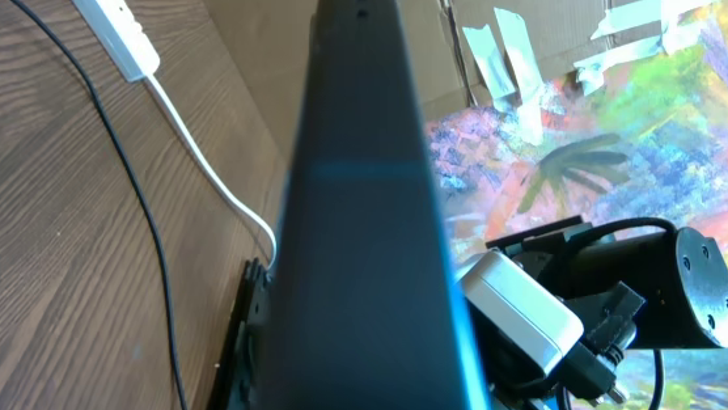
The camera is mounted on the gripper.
<question>Work out how far the spot at x=609, y=304 is from the camera's viewpoint.</question>
<answer>20.2 cm</answer>
<question>Find the distance between the spot at x=634, y=173 and the spot at x=472, y=5.</question>
<answer>63.7 cm</answer>
<question>Figure out the depth difference between the spot at x=472, y=5 and the closer spot at x=166, y=271</question>
<answer>40.8 cm</answer>
